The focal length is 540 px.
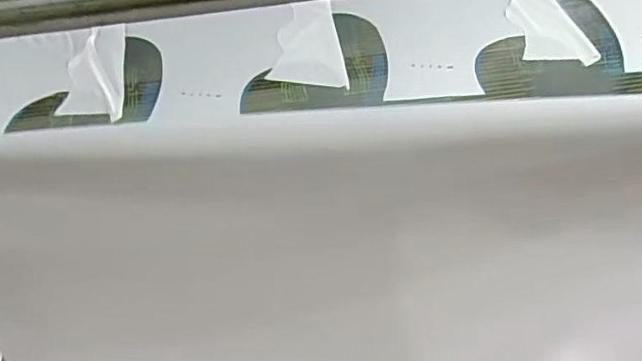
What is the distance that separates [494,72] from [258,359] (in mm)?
633

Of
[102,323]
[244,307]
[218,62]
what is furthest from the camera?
[218,62]

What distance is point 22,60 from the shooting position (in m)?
1.152

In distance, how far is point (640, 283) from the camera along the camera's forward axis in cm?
49.2

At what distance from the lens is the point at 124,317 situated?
0.546 meters

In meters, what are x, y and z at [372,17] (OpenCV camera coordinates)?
(0.099, -0.313, 1.049)

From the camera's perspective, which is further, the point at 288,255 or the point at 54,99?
the point at 54,99

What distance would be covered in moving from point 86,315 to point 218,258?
139 mm

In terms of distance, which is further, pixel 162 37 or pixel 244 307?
pixel 162 37

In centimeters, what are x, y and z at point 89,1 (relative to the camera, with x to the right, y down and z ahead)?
(-51.1, -39.6, 122.1)

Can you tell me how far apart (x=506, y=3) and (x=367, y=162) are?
0.609 m

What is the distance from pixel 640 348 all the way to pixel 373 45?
2.225 ft

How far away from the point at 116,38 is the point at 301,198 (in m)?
0.716

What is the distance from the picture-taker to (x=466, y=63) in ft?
3.133

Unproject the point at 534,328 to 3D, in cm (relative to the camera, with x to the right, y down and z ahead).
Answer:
(22.3, 15.4, 56.1)

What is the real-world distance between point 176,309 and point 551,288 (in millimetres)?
387

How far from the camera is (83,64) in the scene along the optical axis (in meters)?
1.092

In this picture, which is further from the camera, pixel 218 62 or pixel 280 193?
pixel 218 62

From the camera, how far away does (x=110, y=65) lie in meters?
1.072

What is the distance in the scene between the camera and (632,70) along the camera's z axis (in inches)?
35.72

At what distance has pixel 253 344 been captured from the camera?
594mm

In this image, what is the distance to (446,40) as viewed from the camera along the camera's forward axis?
0.999 metres

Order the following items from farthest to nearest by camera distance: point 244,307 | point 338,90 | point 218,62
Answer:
point 218,62, point 338,90, point 244,307
